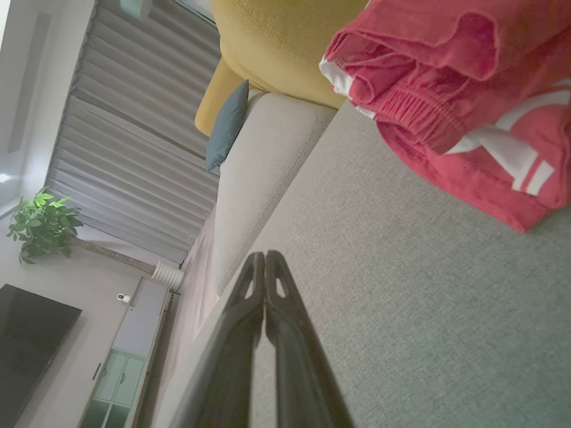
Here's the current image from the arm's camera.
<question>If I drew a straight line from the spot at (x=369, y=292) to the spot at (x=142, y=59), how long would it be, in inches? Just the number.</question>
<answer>154.9</answer>
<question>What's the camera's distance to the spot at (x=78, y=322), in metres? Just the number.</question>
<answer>2.604</answer>
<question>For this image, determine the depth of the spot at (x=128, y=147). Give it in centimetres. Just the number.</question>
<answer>360.9</answer>
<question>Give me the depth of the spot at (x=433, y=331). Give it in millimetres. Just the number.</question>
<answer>164</answer>
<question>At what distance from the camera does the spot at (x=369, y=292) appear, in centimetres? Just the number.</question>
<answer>21.1</answer>
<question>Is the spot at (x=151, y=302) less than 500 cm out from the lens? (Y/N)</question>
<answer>Y</answer>
